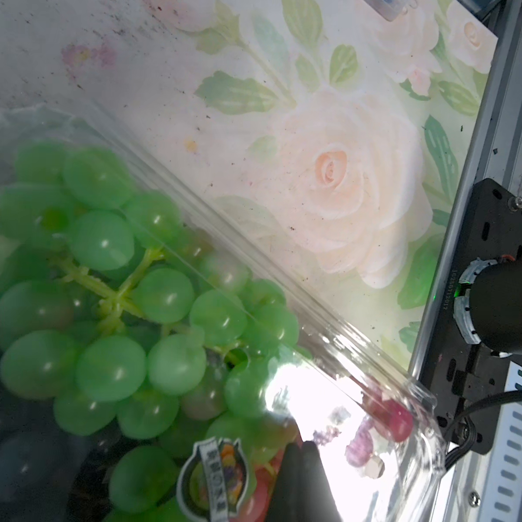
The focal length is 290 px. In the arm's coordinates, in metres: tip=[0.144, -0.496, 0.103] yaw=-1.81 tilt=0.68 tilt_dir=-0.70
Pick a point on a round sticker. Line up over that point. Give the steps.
Round sticker: pixel (215, 475)
Where the gripper would land: (253, 388)
Gap right in the picture ≈ -0.026 m
Gap up in the picture ≈ -0.006 m
Picture right, in the arm's axes = (cos(yaw), sin(yaw)) = (cos(-1.81), sin(-1.81)) = (-0.237, -0.972)
Picture up, in the arm's axes = (-sin(yaw), cos(yaw)) = (0.972, -0.237)
Move = gap right * picture right + gap up * picture up = -0.026 * (-0.237, -0.972) + (-0.006) * (0.972, -0.237) = (0.000, 0.027) m
Goal = tip + move = (0.144, -0.496) + (0.000, 0.027) = (0.144, -0.469) m
Length of the move = sqrt(0.000^2 + 0.027^2) = 0.027 m
Lined up to begin with (within 0.02 m)? 0.027 >= 0.02, so no
